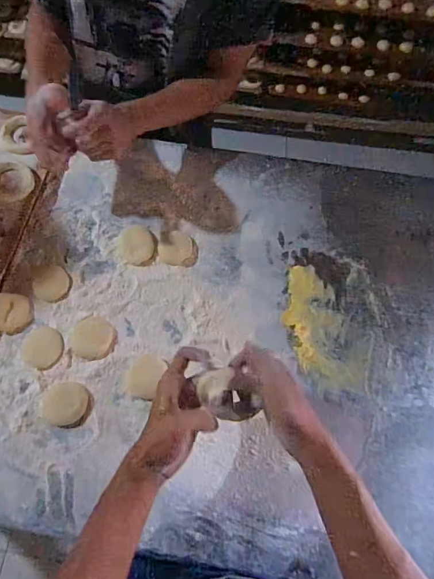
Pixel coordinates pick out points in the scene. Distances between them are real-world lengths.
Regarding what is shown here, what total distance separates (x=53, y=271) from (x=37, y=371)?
153 millimetres

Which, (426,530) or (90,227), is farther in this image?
(90,227)

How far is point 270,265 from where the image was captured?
26.51 inches

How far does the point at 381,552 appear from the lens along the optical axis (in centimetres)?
41.5

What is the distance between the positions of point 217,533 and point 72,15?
0.770 m

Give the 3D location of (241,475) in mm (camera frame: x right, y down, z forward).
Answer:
(26, 229, 556)

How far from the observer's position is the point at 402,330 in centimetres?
64.8

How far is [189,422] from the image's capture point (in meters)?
0.448

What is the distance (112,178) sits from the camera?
704mm

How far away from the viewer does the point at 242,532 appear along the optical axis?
0.535m

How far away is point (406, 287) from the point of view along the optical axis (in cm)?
68.1

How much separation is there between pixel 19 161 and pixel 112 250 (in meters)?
0.230

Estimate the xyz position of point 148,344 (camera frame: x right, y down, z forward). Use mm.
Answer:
(-104, 75, 602)

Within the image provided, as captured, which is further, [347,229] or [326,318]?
[347,229]

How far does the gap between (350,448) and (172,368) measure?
0.262 metres

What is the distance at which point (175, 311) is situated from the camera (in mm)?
623

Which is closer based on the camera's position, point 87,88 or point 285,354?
point 285,354

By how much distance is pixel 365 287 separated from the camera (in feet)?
2.210

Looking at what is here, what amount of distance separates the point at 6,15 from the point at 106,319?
164.0cm

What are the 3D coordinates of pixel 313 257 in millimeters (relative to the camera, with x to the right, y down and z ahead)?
(150, -59, 691)

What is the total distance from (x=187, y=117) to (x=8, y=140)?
0.334 meters
